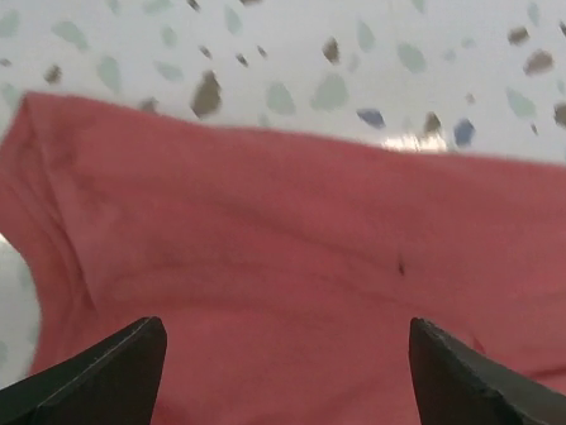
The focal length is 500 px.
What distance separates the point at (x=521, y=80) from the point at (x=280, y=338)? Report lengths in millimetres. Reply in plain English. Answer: Between the point at (x=521, y=80) and the point at (x=280, y=338), the distance is 209 mm.
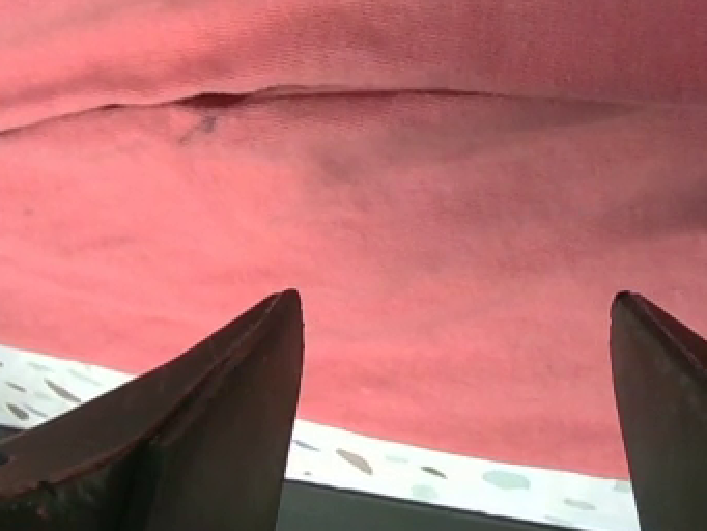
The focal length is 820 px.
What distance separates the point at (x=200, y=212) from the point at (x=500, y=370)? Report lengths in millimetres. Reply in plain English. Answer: Between the point at (x=200, y=212) and the point at (x=500, y=370), the distance is 89 mm.
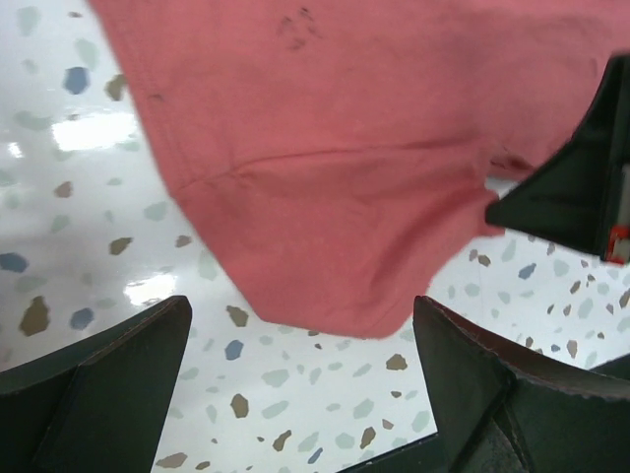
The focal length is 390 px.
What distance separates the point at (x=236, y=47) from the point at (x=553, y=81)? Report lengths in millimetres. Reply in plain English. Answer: Between the point at (x=236, y=47) and the point at (x=553, y=81), the distance is 250 mm.
